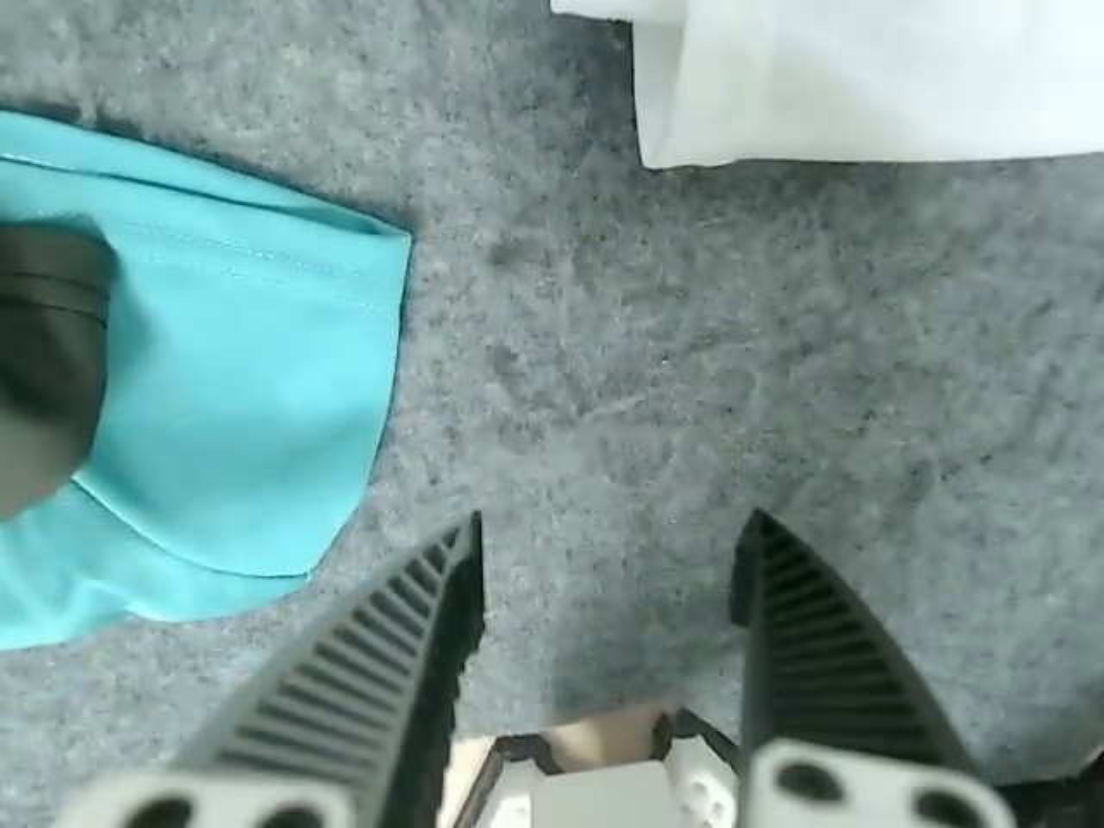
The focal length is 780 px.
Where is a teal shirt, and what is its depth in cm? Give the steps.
Location: (192, 416)
Opposite edges: (205, 163), (205, 618)
Size in the image = 618 - 163 = 455 px
Actual size ≈ 11.4 cm
Depth = focal length × actual size / size in the image = 780 × 11.4 / 455 = 19.5 cm
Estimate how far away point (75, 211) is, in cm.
17.8
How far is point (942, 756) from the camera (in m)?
0.077
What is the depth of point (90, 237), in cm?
17.9
